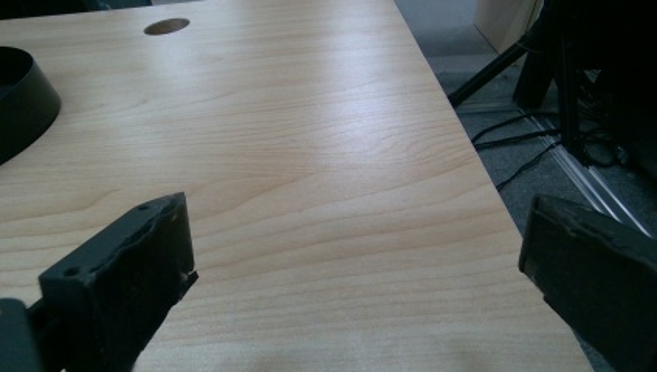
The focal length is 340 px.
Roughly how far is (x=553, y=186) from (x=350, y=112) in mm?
1229

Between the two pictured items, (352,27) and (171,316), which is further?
(352,27)

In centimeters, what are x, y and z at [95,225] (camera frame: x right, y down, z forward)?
(-11.5, 2.0, 16.5)

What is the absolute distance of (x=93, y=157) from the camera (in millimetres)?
207

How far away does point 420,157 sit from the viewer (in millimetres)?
185

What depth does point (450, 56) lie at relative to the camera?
1772mm

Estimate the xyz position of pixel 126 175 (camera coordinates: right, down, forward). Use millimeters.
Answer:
(-115, -6, 191)

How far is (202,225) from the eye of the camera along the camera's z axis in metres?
0.161

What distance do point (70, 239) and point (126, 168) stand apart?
51 millimetres

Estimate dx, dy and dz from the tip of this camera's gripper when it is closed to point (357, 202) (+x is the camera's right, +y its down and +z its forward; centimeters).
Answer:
(0.5, 0.2, 5.2)

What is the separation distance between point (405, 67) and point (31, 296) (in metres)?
0.258

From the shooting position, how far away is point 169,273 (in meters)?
0.078

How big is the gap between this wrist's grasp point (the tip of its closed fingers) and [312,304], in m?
0.045

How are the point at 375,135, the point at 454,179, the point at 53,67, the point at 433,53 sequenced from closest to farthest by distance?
the point at 454,179
the point at 375,135
the point at 53,67
the point at 433,53

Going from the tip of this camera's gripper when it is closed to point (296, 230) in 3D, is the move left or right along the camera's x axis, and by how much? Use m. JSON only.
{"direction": "left", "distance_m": 0.023}

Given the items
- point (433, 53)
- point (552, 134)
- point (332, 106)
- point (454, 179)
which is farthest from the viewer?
point (433, 53)

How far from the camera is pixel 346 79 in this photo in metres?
0.253

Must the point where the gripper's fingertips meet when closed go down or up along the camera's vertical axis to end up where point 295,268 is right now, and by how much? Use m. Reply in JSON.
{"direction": "down", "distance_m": 0.028}

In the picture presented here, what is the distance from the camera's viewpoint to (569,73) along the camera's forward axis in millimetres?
1131

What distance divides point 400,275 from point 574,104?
4.450ft

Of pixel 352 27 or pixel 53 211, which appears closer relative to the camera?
pixel 53 211

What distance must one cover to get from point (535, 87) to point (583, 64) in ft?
0.782

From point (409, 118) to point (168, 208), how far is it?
16.6 cm

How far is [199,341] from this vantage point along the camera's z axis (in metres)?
0.121

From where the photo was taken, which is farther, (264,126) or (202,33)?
(202,33)

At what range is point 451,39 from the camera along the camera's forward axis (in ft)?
6.299

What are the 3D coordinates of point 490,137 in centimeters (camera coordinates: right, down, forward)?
(67.6, -20.2, 139.7)
